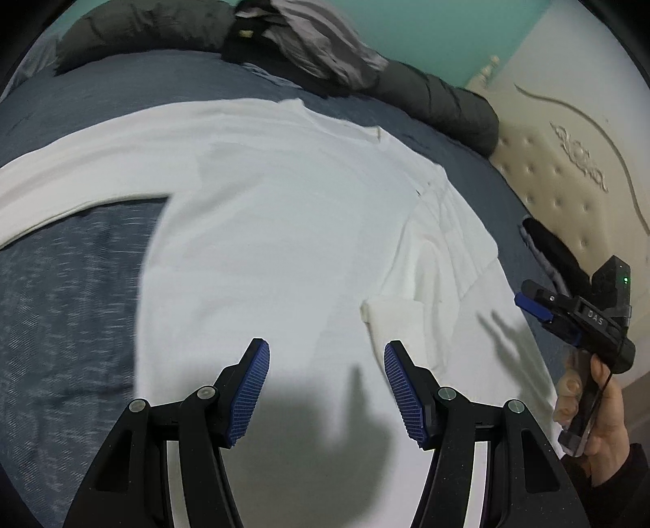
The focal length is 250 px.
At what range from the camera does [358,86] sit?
1.928ft

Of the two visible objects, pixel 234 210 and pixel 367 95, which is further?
pixel 367 95

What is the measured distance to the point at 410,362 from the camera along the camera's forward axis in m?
0.096

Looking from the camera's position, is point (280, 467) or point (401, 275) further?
point (401, 275)

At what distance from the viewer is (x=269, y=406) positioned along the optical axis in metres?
0.131

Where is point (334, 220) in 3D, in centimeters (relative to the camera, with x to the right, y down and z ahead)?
(0.9, -5.3, 23.4)

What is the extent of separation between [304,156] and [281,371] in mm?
238

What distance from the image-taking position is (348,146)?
13.66 inches

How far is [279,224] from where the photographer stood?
201mm

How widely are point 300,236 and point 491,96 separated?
1.389m

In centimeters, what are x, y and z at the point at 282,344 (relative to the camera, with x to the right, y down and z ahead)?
(-2.7, 4.3, 15.5)

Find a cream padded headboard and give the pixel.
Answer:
(569, 171)

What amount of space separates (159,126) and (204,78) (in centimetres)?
26.3

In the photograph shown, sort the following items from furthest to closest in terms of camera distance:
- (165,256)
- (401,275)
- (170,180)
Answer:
(401,275), (170,180), (165,256)

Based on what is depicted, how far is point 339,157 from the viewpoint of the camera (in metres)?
0.310

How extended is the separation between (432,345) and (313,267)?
5.03 inches

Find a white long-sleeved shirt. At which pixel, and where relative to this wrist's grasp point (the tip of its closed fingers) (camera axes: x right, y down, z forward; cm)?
(276,228), offset (-3.9, -7.4, 6.8)

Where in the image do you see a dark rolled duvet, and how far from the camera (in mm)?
(439, 98), 708 mm

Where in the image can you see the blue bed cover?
[65, 284]

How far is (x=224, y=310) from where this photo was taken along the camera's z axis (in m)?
0.150

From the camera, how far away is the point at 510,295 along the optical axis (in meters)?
0.334
